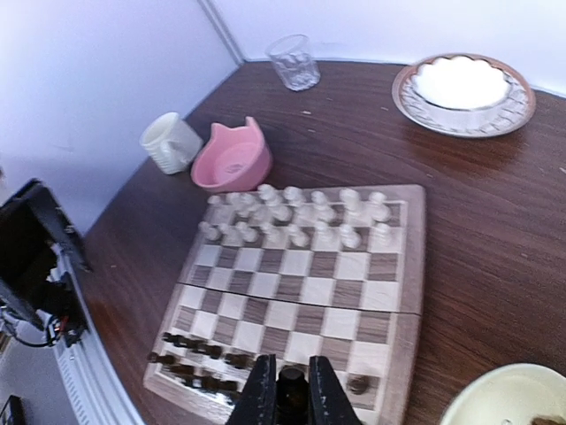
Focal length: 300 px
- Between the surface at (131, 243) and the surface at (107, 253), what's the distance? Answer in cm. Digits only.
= 7.6
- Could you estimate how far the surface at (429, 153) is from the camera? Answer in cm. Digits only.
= 35.6
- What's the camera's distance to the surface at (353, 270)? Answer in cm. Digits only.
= 28.4
